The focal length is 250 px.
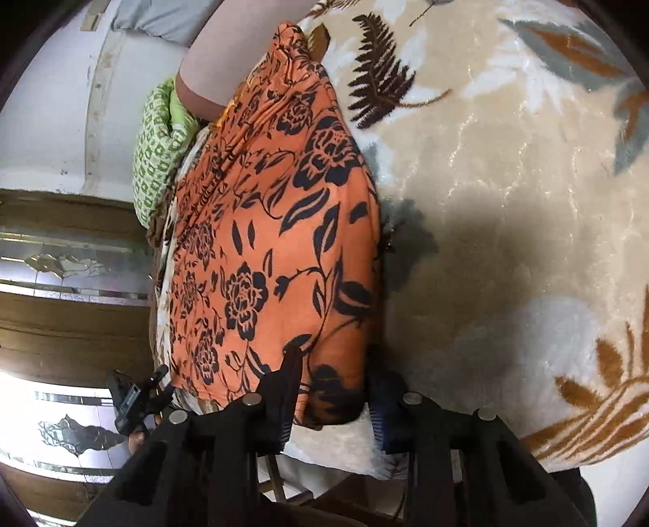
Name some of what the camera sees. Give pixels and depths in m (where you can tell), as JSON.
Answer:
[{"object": "pinkish bolster", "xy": [227, 53]}, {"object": "green patterned pillow", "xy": [154, 154], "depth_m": 0.533}]

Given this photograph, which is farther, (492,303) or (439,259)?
(439,259)

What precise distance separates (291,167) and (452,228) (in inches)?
5.55

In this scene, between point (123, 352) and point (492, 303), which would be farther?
point (123, 352)

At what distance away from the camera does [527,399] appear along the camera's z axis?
0.260 ft

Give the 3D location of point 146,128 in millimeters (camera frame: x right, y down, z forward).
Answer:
(-574, -491, 506)

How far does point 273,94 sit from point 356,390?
13.89 inches

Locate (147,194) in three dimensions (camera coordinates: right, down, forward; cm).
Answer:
(-63.1, -31.6, 65.7)

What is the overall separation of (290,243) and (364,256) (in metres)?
0.063

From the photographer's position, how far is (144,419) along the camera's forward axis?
313 millimetres

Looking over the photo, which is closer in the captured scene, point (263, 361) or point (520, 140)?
point (520, 140)

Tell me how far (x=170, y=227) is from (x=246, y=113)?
1.568 ft

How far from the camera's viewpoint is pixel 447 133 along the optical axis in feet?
0.374

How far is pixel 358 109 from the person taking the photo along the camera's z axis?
170 mm

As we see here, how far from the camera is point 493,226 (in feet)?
0.329

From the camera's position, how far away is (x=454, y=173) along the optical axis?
114mm

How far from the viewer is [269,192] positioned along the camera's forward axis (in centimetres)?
20.5

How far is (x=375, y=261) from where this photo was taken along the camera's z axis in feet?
0.457
